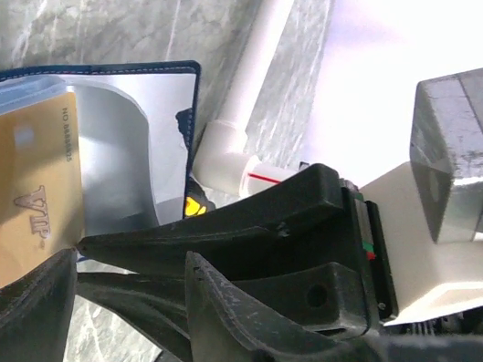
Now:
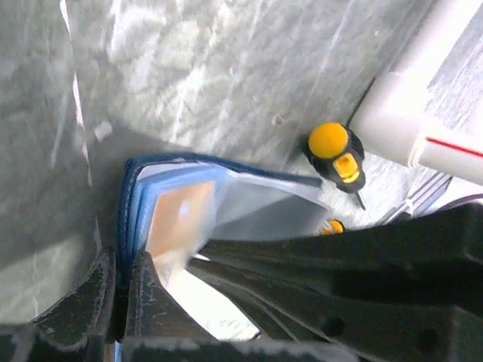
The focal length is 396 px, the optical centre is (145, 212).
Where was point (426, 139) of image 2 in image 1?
[249, 174]
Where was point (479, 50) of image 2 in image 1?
[295, 85]
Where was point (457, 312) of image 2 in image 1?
moved
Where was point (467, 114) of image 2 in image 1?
[302, 134]
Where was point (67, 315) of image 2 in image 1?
on the gripper
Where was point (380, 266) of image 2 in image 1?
moved
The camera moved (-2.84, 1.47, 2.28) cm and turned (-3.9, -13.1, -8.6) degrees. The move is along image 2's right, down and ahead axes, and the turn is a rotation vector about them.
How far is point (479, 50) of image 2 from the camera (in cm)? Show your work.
In image 1: (295, 85)
Lens distortion: too large to triangulate
Estimated depth ≈ 40.7 cm
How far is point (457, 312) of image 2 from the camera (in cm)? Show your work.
In image 1: it moved, so can't triangulate
Estimated depth ≈ 11.2 cm
